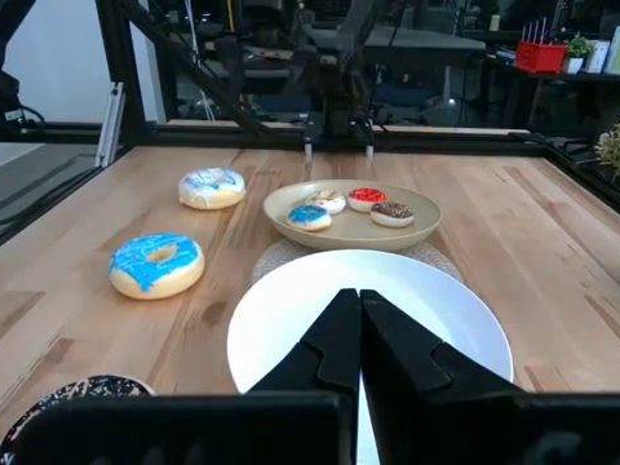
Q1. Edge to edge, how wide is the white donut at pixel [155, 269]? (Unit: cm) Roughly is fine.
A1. around 8 cm

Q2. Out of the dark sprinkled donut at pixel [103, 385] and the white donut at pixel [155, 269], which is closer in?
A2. the dark sprinkled donut

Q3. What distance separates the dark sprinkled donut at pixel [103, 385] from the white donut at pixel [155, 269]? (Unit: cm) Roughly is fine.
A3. around 13 cm

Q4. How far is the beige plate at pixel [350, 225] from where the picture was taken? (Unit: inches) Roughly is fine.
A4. around 19 in

